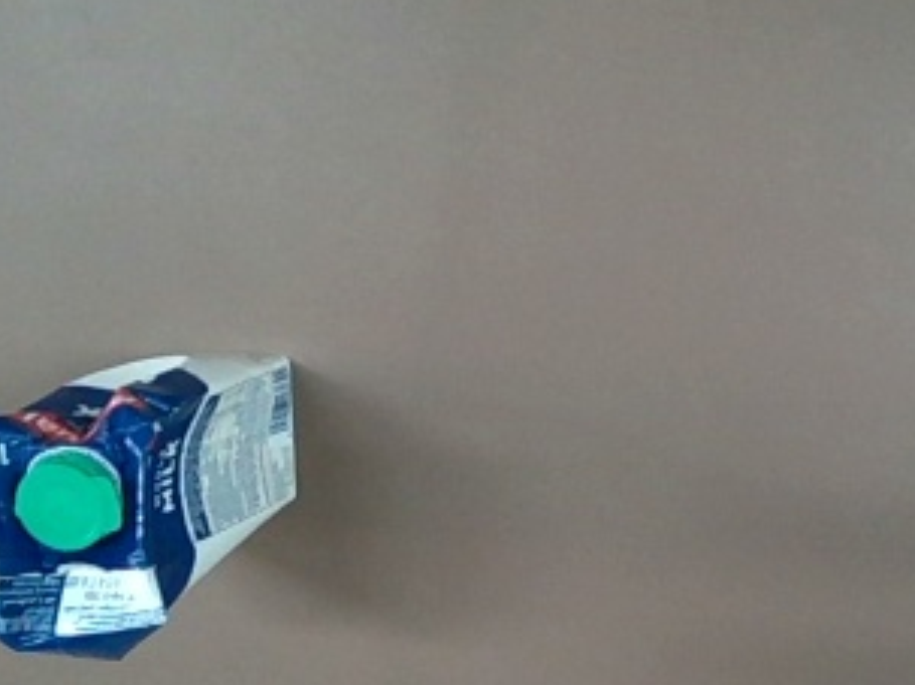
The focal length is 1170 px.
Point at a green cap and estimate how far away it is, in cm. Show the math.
Pixel: (67, 502)
Edges: (16, 499), (122, 499)
Size in pixels = 122 - 16 = 106 px
Real size ≈ 3.3 cm
Distance = focal length * real size / size in pixels = 1170 * 3.3 / 106 = 36.4 cm
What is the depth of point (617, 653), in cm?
59.9
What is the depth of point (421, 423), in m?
0.575
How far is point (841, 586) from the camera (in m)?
0.597
